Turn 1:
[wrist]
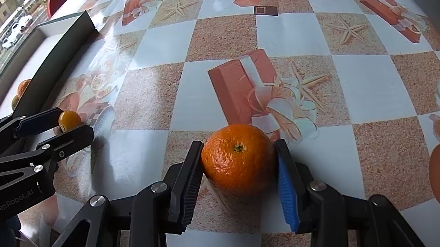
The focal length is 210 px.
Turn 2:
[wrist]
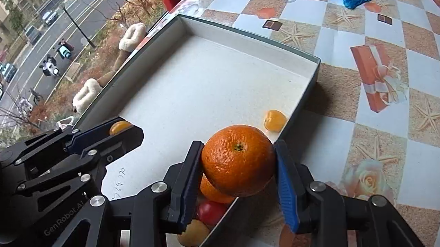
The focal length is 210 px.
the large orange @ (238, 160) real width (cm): 3.5
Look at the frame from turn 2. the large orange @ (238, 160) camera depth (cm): 9.1
